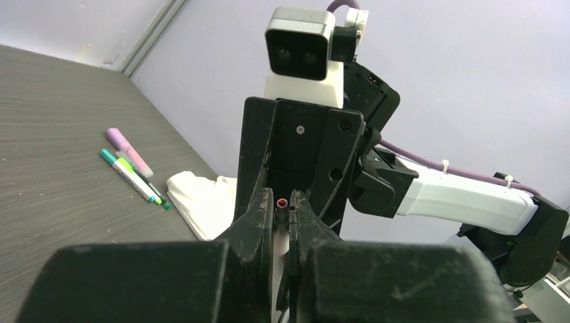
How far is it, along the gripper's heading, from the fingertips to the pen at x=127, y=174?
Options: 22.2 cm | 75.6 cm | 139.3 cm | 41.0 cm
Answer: 22.2 cm
